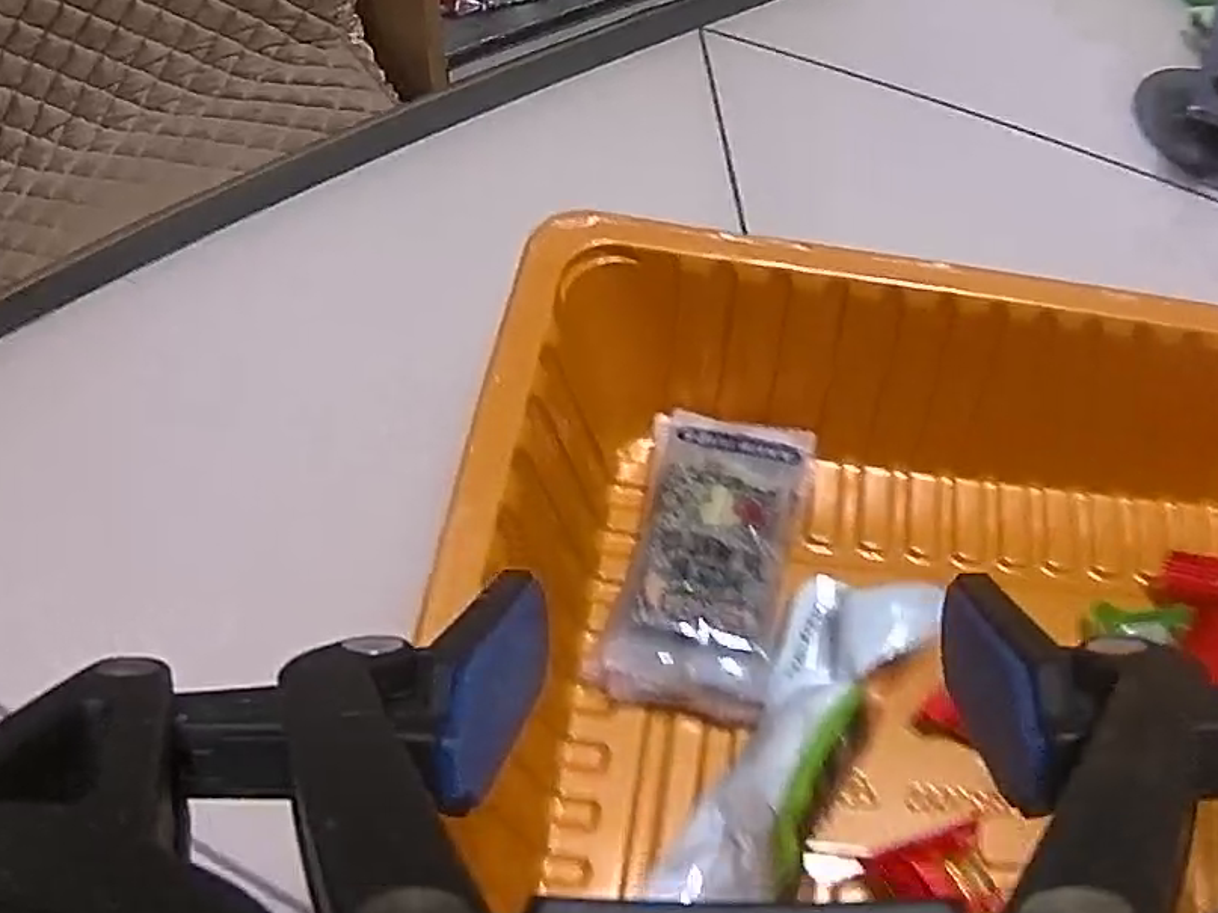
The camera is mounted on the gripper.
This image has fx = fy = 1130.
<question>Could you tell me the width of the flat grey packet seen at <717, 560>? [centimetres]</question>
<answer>Approx. 4.0 cm</answer>
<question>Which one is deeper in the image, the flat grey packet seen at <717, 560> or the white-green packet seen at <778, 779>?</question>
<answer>The flat grey packet</answer>
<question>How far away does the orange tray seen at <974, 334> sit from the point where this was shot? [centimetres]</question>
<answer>Approx. 31.2 cm</answer>
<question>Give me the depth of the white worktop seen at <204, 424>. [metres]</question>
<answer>Approx. 0.327 m</answer>
